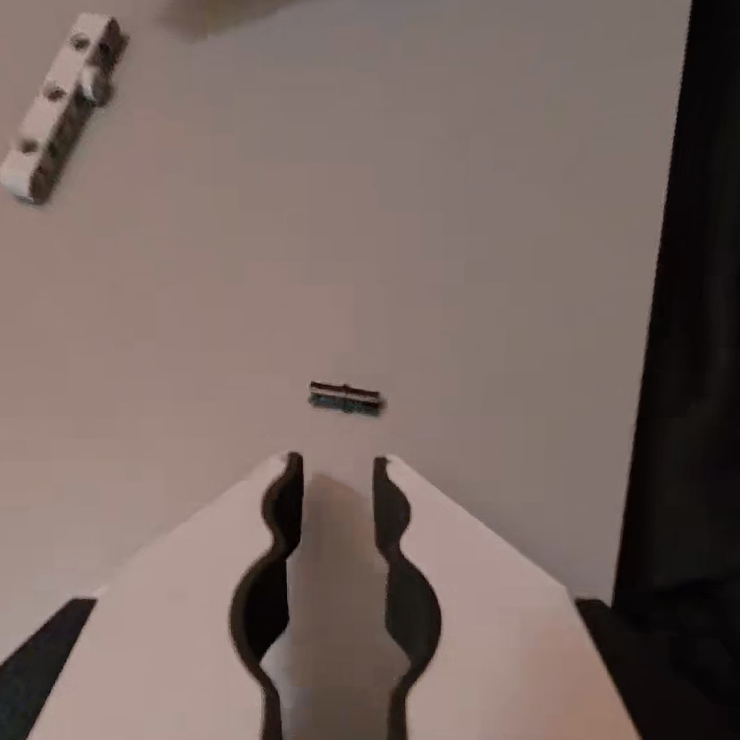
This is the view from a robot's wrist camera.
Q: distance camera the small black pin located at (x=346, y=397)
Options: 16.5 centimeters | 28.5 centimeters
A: 16.5 centimeters
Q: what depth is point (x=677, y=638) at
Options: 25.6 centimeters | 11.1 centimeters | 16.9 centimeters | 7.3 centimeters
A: 16.9 centimeters
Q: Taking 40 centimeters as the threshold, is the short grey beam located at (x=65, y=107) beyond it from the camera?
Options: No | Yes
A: No
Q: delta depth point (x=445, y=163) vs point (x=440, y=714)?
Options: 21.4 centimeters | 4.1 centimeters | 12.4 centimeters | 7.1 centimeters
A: 12.4 centimeters
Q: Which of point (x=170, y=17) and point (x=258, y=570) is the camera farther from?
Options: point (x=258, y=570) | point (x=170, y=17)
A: point (x=170, y=17)
